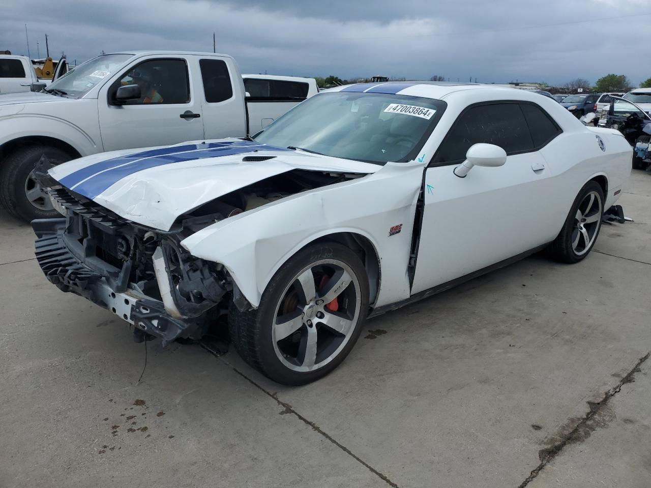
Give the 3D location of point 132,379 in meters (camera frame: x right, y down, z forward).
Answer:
(-1.07, 0.76, 3.01)

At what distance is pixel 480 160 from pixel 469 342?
1222mm

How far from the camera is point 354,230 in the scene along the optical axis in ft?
9.53

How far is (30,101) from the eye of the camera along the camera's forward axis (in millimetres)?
5723

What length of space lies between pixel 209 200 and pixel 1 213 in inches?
202

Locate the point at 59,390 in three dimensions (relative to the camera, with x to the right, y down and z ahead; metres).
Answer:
(-1.42, 0.78, 2.90)

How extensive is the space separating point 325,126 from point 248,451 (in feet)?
7.46

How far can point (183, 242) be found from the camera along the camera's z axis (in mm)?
2330

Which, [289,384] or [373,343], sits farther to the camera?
[373,343]

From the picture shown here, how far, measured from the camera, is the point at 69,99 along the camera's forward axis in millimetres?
5918

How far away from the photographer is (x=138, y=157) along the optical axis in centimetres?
332

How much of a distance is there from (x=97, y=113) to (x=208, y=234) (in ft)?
14.2

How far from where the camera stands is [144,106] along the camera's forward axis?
6.23m

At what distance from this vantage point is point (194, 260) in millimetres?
2570

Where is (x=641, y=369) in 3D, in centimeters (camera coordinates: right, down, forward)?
(191, 76, 328)

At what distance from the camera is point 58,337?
345 cm

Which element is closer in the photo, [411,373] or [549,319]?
[411,373]

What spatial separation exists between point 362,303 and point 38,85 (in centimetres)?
579

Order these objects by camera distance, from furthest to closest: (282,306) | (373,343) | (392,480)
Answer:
(373,343) → (282,306) → (392,480)

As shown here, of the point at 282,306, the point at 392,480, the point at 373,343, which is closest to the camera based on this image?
the point at 392,480

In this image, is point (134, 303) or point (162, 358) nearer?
point (134, 303)

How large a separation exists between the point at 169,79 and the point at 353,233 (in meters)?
4.48

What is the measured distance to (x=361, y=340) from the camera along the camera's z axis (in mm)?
3525
